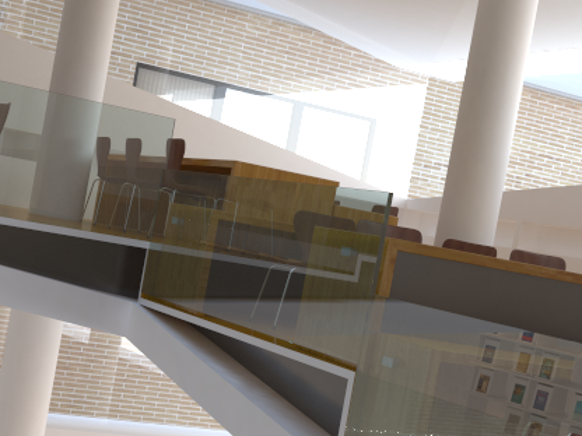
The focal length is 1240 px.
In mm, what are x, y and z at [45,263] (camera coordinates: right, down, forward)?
(-1497, 282, 7670)

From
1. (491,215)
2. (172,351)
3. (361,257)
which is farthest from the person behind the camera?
(491,215)

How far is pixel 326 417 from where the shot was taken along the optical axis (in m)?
5.98

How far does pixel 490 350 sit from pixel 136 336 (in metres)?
3.34

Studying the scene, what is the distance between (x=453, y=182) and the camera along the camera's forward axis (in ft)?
29.3

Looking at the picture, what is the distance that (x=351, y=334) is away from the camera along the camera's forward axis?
215 inches

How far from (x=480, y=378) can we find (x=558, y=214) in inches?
256

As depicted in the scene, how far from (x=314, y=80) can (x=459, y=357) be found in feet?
28.4

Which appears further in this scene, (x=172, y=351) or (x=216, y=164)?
(x=216, y=164)

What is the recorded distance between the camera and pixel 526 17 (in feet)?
29.3

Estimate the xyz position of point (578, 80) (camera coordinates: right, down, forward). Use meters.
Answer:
(2.60, -1.24, 11.18)

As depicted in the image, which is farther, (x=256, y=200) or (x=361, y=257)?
(x=256, y=200)

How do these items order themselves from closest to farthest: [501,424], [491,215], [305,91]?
[501,424] → [491,215] → [305,91]

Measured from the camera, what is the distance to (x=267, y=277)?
6238 mm

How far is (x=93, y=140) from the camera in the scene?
7.47m

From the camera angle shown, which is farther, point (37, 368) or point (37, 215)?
point (37, 368)

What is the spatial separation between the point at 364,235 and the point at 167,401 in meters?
7.61

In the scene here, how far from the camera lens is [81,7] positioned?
396 inches

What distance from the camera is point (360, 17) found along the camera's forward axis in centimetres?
1255

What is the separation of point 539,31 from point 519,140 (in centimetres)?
130

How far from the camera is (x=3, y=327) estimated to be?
1203cm

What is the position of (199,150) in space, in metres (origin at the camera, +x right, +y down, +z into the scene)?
(-0.91, -0.67, 12.46)

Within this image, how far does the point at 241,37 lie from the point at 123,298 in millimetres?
5626
